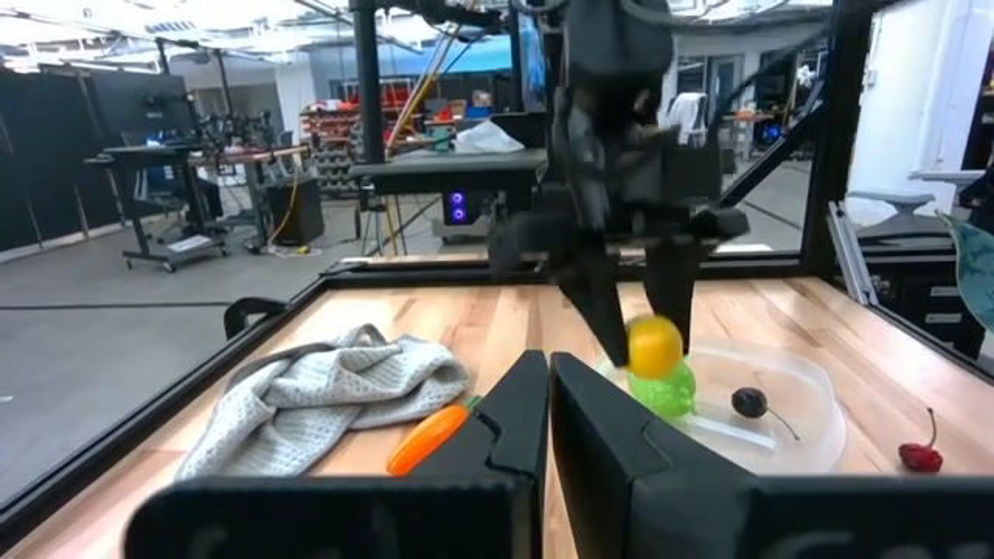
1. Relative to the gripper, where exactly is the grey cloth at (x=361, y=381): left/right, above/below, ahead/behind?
left: 5.2 inches, then down: 6.8 inches, then forward: 11.3 inches
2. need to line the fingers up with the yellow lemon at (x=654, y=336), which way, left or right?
right
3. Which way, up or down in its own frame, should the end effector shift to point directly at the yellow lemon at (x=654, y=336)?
down
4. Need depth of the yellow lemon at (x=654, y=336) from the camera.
about 12.6 inches
